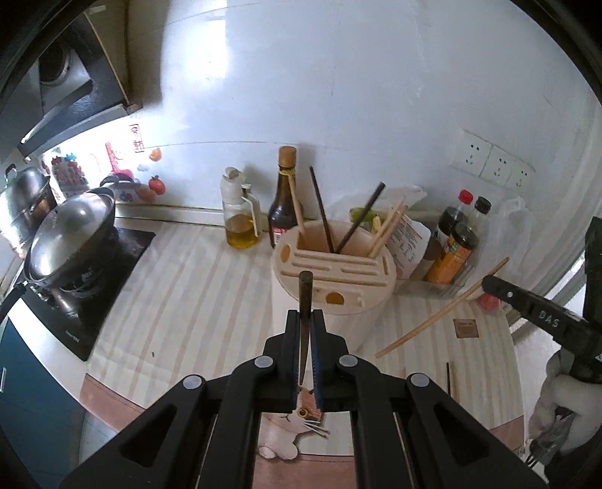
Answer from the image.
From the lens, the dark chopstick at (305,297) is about 12.0 cm away.
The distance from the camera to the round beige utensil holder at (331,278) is 24.5 cm.
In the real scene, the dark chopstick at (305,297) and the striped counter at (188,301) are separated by 39.2 cm, point to point.
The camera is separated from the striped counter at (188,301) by 42.5 cm.
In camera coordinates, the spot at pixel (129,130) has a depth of 39.0 cm.
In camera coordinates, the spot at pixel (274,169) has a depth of 46.2 cm.
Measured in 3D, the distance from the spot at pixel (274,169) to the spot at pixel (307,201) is 10.7 cm.
